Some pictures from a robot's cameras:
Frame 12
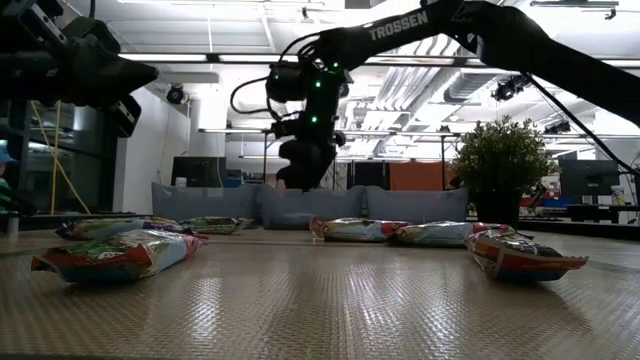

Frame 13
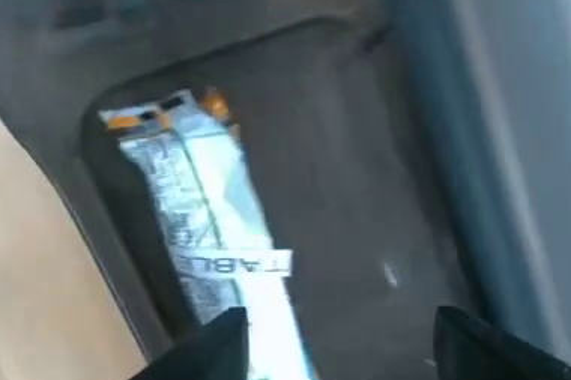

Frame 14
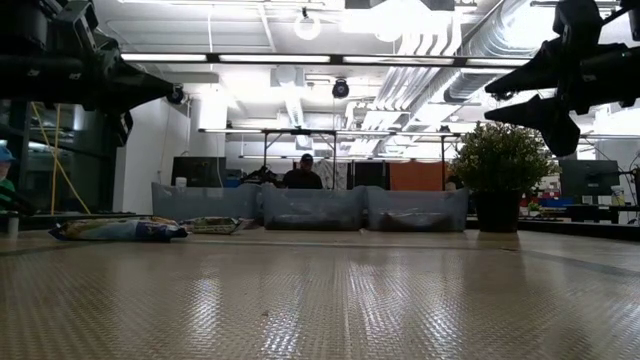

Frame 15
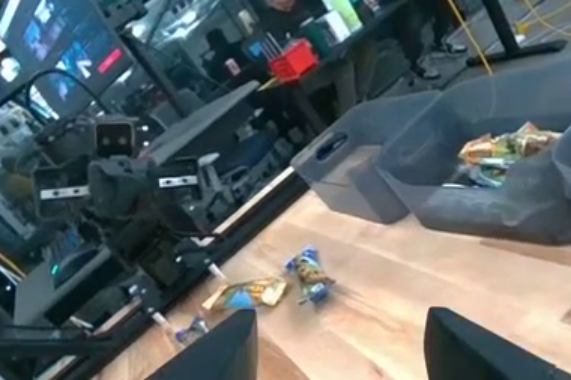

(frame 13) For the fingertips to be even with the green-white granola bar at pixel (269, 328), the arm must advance 4.2cm.
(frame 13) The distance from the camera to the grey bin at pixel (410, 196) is 21.0cm.
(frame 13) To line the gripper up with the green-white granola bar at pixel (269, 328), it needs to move 1.9cm to the left.
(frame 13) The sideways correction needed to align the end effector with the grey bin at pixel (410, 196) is 3.9cm to the right.
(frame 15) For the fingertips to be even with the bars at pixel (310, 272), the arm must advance 37.3cm.
